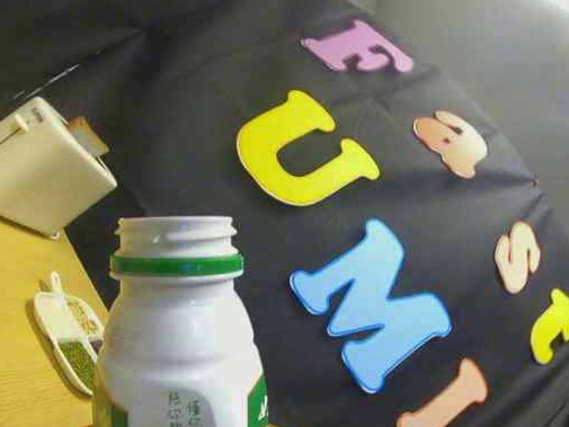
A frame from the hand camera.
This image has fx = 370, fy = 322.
Prompt: the depth at the small white dish at pixel x=69, y=327?
Response: 36.8 cm

Prompt: How far off is the point at x=127, y=272 from the cream toaster at pixel x=37, y=167?
Response: 42.7 cm

Prompt: Camera distance of the cream toaster at pixel x=37, y=167?
Response: 40.6 cm

Prompt: If I'm looking through this camera, how far away is the point at x=70, y=344?
Response: 34.1 cm

